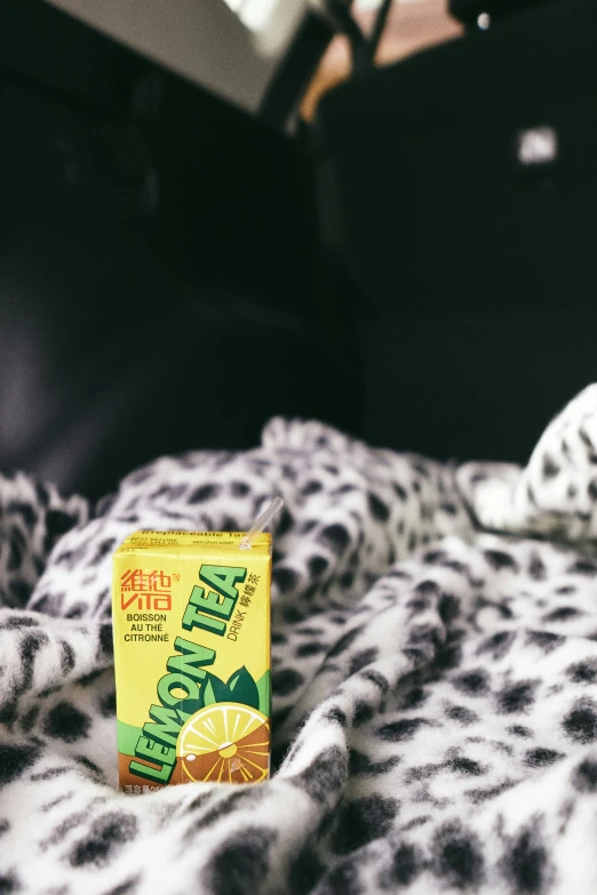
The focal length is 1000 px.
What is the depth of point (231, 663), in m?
0.414
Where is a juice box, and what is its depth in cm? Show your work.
Pixel: (192, 657)
Opposite edges: (190, 781), (192, 532)
Apparent span = √((192 - 190)² + (781 - 532)²) = 249 px
Physical span ≈ 10.4 cm
Distance from the camera = focal length · physical span / apparent span = 1000 · 10.4 / 249 = 41.8 cm
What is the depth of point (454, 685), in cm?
51.1
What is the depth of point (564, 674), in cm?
48.6
